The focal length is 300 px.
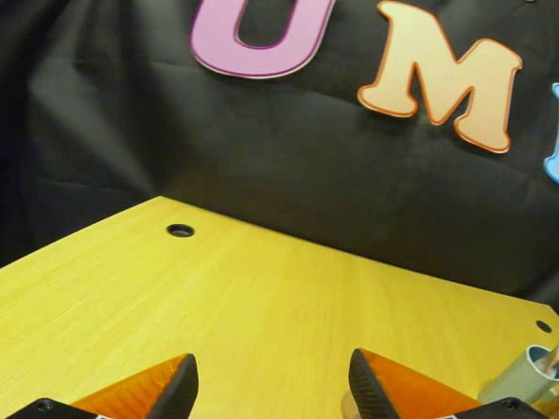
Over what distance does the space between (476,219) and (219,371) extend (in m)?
0.60

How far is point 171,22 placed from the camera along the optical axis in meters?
0.48

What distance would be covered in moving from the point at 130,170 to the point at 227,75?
0.31 meters

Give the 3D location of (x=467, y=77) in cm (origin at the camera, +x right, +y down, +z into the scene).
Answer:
(37.7, -31.4, 46.5)

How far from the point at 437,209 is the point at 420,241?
0.09 meters

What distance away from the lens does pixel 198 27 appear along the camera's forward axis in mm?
491

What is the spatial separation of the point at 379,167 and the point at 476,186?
0.22 metres

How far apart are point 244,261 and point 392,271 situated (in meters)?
0.33

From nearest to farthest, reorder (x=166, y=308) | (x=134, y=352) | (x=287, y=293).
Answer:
1. (x=134, y=352)
2. (x=166, y=308)
3. (x=287, y=293)

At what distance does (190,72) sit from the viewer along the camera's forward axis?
536 millimetres

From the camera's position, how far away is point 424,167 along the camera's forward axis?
1.782ft

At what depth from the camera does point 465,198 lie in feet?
1.79

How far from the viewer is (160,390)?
9.2 cm

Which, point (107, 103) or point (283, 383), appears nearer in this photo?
point (283, 383)

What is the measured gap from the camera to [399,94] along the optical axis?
50.3cm

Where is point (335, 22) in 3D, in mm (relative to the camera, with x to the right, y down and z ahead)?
(108, -416, 468)

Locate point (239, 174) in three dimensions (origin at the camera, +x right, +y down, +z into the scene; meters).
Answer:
(-0.083, -0.082, 0.610)

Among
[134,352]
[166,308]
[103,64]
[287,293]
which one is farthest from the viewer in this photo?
[103,64]

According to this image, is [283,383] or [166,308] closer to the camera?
[283,383]

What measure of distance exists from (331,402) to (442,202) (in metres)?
0.49

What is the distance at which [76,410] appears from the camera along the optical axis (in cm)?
5.9

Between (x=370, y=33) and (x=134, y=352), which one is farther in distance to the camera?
(x=370, y=33)

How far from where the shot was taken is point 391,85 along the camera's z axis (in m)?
0.50
